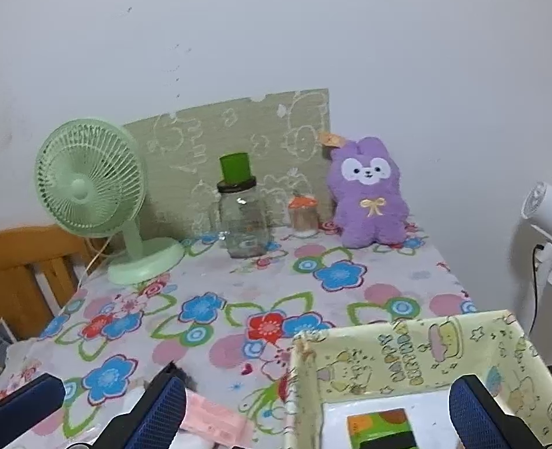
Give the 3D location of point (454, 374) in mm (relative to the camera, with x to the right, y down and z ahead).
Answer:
(165, 135, 281)

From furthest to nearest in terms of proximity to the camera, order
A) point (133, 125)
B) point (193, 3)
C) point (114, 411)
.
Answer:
point (133, 125)
point (193, 3)
point (114, 411)

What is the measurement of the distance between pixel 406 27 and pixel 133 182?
59.1cm

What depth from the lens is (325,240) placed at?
2.241ft

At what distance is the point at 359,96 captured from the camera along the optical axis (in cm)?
68.0

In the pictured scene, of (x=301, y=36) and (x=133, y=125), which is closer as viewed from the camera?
(x=301, y=36)

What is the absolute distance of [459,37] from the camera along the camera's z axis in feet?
1.995

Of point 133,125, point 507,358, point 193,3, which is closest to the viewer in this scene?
point 507,358

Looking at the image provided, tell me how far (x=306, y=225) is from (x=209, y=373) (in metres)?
0.382

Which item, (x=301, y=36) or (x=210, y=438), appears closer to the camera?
(x=210, y=438)

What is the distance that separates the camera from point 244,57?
0.667 metres

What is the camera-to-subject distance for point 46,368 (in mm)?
437

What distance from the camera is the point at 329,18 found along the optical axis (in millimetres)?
625

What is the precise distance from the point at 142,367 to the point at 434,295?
41.1 cm

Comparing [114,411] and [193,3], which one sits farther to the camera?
[193,3]

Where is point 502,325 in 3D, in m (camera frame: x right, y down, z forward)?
(0.198, 0.084, 0.260)

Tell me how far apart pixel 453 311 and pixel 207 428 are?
0.339 metres

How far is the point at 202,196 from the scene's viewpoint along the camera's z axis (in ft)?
2.556

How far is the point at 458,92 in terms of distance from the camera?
0.653 m

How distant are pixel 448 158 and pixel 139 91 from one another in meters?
0.678

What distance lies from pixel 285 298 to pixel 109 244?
21.21 inches

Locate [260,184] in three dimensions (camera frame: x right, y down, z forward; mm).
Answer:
(-34, -86, 762)

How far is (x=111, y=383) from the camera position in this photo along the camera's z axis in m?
0.397
